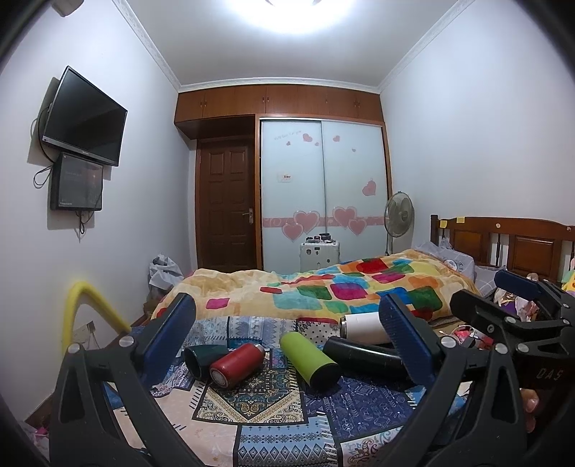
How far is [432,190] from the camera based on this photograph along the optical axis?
5.365ft

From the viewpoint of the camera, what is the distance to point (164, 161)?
2.043 metres

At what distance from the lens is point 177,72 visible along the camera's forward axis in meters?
1.761

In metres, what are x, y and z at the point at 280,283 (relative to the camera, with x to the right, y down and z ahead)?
(-0.044, 0.278, 1.166)

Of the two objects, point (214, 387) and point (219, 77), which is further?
point (219, 77)

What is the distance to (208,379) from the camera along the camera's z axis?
0.349 metres

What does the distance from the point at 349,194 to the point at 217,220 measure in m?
1.727

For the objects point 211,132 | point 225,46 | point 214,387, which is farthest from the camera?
point 211,132

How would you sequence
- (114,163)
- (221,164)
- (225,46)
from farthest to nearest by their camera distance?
(221,164) → (225,46) → (114,163)

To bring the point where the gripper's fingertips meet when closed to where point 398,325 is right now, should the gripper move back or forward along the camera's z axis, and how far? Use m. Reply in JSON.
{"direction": "back", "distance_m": 0.039}

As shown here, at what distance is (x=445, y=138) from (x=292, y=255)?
1899mm

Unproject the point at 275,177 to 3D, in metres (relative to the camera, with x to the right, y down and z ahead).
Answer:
(-0.139, -0.578, 2.325)

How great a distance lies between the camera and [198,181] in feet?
9.307

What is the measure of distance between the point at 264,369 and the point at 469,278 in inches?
45.77

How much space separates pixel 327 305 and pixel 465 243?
120.6cm

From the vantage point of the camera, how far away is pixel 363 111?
7.561ft

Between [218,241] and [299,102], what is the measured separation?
6.732 feet

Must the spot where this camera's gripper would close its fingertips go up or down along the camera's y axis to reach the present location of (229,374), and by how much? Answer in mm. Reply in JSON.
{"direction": "down", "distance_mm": 218}

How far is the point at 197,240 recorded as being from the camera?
9.421 feet

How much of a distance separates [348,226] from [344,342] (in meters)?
2.068

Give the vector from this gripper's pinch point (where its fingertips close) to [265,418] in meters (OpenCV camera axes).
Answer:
(-0.036, 0.261, 0.125)

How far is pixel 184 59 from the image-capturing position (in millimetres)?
1569

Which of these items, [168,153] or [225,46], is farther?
[168,153]

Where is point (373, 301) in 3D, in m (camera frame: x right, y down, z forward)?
(0.360, 0.297, 0.850)

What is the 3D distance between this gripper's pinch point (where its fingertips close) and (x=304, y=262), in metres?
1.892

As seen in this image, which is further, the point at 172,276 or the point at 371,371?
the point at 172,276

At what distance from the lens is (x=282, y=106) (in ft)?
7.328
